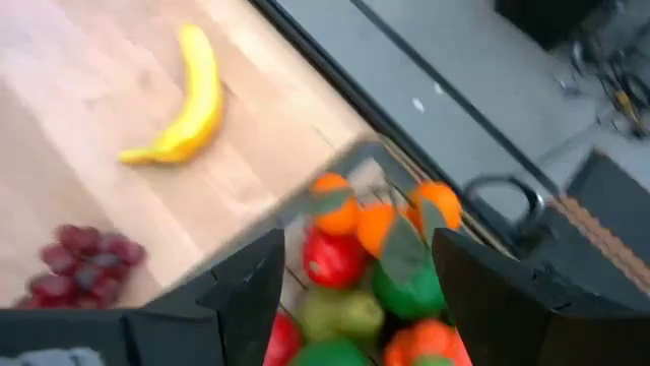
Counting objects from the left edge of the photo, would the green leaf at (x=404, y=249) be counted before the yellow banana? no
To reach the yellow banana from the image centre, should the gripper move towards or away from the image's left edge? towards
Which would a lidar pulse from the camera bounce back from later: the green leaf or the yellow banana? the yellow banana
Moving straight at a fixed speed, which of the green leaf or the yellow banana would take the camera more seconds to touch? the yellow banana
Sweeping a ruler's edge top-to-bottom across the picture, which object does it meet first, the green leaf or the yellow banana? the yellow banana
